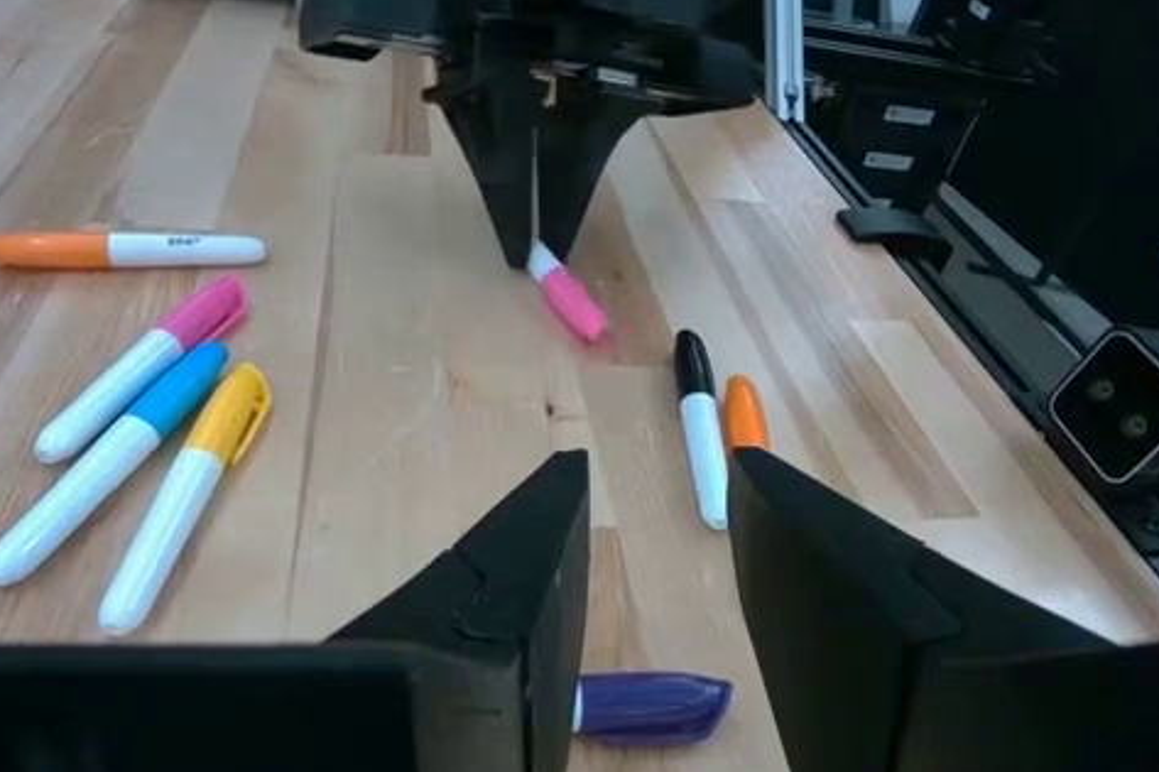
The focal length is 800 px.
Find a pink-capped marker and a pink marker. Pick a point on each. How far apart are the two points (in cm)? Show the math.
Pink-capped marker: at (214, 307), depth ≈ 26.1 cm
Pink marker: at (574, 305), depth ≈ 30.4 cm
Gap across the image ≈ 11.8 cm
Depth gap = 30.4 − 26.1 = 4.3 cm
Straight-line distance = √(gap across the image² + depth gap²) = √(11.8² + 4.3²) = 12.6 cm
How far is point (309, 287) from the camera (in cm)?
29.4
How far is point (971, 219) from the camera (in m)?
2.572
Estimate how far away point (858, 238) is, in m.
0.413
